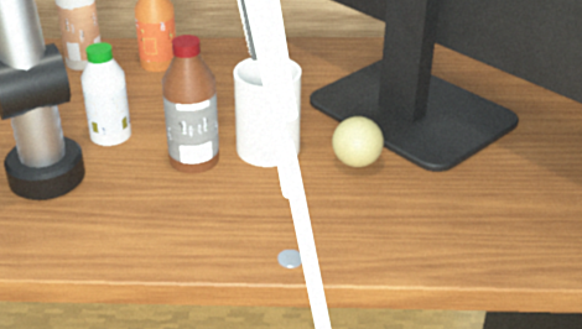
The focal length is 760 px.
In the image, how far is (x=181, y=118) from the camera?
2.678 ft

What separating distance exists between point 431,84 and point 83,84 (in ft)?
1.473

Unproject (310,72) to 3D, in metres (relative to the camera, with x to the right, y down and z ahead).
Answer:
(0.026, -0.128, 1.054)

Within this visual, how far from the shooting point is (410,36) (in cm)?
87.7

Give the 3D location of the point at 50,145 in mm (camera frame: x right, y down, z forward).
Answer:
(-259, -20, 798)

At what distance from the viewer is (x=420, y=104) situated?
92.5cm

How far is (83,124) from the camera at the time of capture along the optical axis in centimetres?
94.1

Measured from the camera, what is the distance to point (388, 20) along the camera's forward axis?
892mm

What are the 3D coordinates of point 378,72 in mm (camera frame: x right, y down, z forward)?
(118, -125, 1035)

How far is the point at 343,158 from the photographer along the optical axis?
33.60 inches

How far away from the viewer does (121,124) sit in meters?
0.897

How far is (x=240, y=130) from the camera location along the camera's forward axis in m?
0.863

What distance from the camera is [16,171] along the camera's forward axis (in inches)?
31.50
